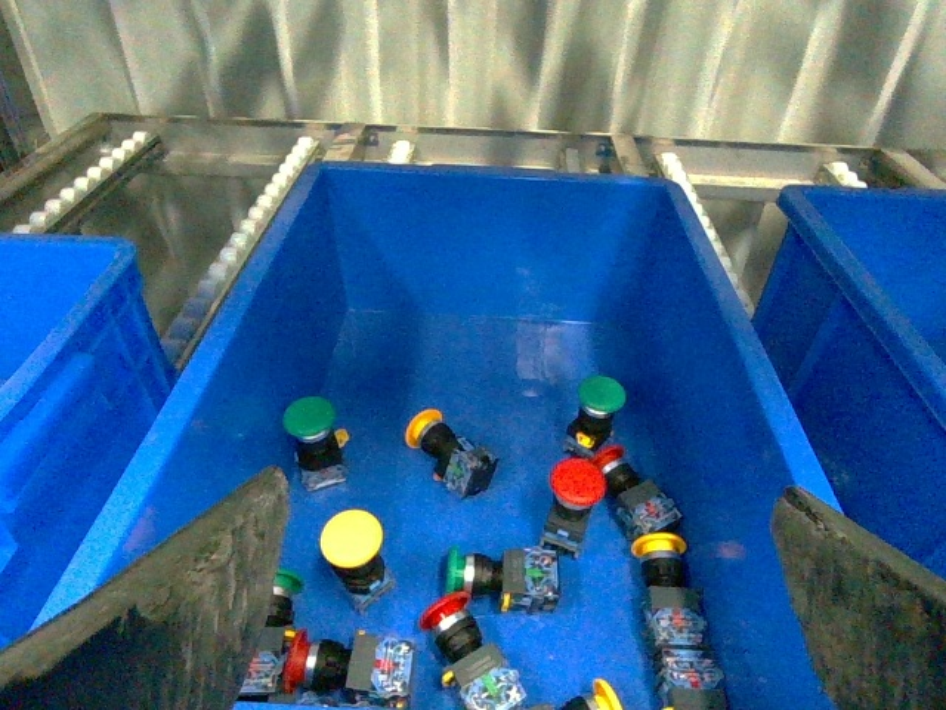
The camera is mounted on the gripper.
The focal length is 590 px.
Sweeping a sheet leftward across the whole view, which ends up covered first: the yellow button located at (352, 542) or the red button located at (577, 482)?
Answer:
The red button
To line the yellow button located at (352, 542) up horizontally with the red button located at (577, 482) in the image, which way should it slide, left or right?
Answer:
Right
